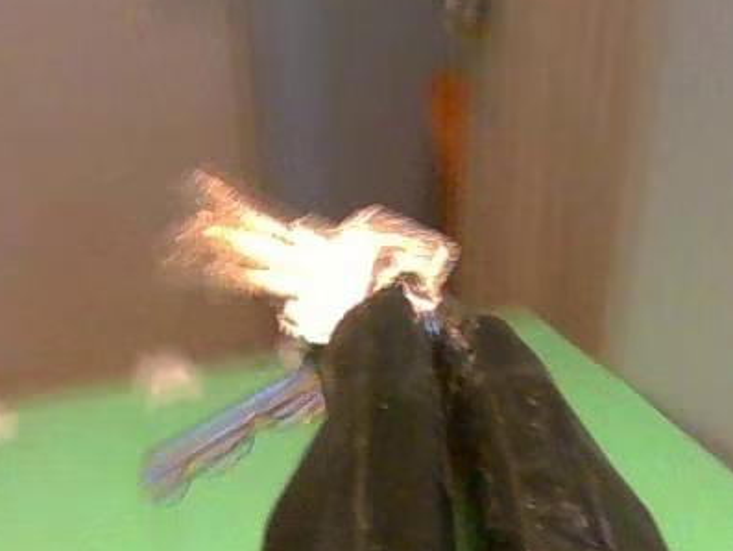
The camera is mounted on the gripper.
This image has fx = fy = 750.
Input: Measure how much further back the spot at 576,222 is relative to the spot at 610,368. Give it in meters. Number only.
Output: 0.204
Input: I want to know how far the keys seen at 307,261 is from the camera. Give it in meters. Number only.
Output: 0.128
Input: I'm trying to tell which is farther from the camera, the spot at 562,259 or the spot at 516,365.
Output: spot at 562,259
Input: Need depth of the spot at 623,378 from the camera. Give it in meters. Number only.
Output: 0.592
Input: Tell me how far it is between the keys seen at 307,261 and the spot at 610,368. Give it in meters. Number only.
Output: 0.528
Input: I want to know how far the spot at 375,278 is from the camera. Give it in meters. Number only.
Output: 0.126
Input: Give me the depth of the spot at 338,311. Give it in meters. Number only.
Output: 0.122
